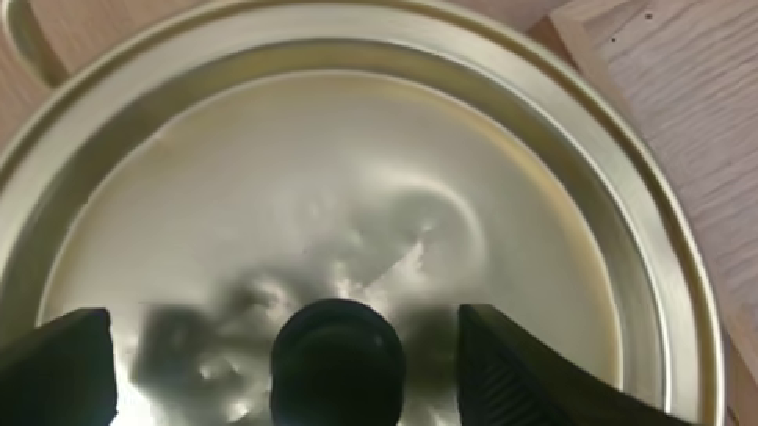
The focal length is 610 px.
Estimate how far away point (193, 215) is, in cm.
13.7
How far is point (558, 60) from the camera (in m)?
0.14
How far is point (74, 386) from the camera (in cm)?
10.1
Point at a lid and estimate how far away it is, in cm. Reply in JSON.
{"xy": [354, 179], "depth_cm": 13.8}
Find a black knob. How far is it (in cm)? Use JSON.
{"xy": [337, 379], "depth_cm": 10.5}
